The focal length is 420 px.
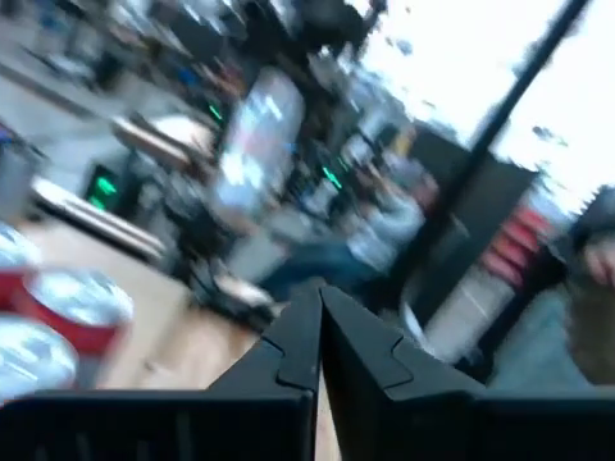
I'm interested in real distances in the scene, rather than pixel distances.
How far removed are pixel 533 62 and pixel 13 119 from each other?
385.4 cm

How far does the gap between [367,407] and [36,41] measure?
6.548 meters

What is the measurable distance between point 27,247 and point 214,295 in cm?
58.4

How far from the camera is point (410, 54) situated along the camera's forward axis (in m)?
4.321

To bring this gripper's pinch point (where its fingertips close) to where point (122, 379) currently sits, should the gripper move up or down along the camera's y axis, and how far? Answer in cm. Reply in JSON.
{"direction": "down", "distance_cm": 11.4}

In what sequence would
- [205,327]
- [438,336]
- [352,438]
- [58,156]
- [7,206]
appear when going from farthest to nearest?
[438,336] > [58,156] > [205,327] > [7,206] > [352,438]

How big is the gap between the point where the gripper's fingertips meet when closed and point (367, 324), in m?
0.029

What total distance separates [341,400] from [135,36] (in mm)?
6121

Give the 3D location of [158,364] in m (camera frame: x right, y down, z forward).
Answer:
(-0.225, 0.202, 0.611)

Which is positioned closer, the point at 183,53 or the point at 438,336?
the point at 438,336

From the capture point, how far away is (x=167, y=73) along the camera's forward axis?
215.96 inches

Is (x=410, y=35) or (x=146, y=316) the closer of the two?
(x=146, y=316)

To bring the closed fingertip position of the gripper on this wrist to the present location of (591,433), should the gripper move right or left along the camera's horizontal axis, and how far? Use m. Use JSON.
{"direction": "right", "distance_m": 0.021}

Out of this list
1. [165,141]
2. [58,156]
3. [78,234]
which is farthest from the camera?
[58,156]

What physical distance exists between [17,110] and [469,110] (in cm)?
427.8

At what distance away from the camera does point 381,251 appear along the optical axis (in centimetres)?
221.9

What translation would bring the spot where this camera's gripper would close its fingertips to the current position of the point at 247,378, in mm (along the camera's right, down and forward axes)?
(-12, 2, -50)

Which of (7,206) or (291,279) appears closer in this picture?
(7,206)

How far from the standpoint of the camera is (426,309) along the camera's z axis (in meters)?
3.100

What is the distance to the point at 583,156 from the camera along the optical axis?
10.994 feet

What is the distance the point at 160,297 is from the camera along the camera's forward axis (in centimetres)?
50.4

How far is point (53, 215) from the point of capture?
79.3 cm

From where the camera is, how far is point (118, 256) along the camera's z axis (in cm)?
53.6

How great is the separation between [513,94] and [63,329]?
0.715 metres

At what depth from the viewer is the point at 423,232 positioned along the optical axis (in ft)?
2.470

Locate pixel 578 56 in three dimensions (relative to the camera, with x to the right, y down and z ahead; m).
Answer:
(2.062, -1.324, 3.271)

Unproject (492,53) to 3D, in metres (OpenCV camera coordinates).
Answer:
(1.811, -1.741, 4.168)
